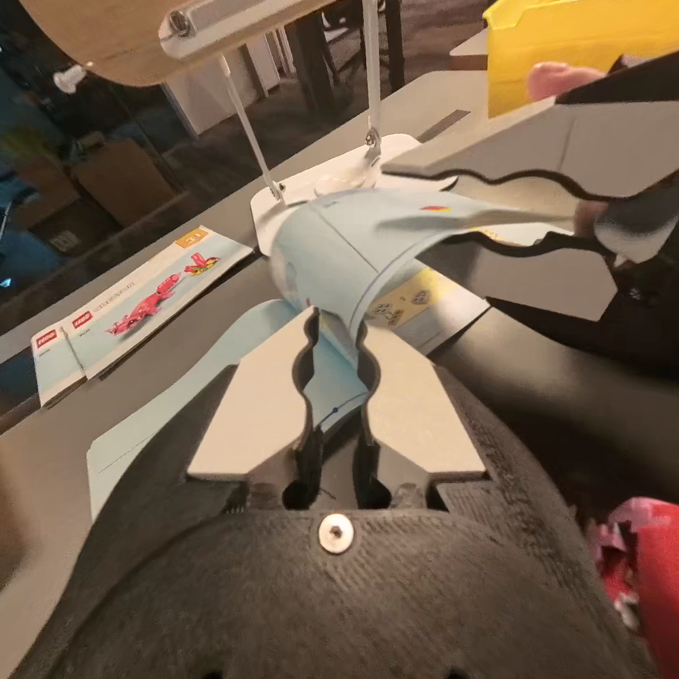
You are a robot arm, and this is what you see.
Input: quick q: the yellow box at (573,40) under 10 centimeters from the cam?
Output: No
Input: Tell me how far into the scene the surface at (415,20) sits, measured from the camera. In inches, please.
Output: 126.6 inches
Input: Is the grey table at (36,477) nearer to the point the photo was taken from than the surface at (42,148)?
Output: Yes
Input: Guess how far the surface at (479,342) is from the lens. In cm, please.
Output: 18.6 centimeters
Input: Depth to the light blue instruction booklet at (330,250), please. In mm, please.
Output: 138 millimeters
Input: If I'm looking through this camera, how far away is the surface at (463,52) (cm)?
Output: 47.5 centimeters
